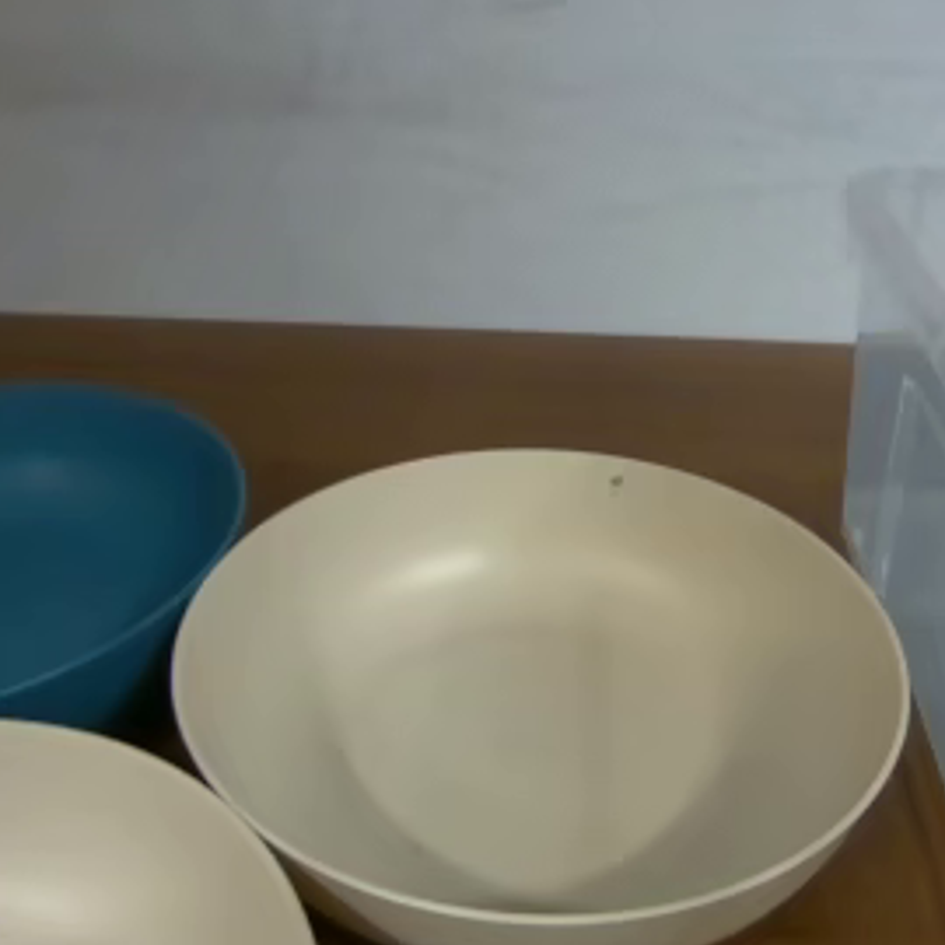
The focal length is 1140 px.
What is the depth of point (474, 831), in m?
0.315
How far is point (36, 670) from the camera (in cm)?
37.5
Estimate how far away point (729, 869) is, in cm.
29.2
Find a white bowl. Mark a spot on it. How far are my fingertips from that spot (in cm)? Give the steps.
Where the fingertips would meet: at (504, 888), depth ~ 9.5 cm
White bowl: at (537, 673), depth ~ 37.2 cm
Forward = object depth - fingertip depth = 37.2 - 9.5 = 27.7 cm
Right of the fingertips ~ 0.8 cm
Down from the fingertips ~ 2.8 cm
Total distance = sqrt(forward**2 + right**2 + down**2) = sqrt(27.7**2 + 0.8**2 + 2.8**2) = 27.9 cm
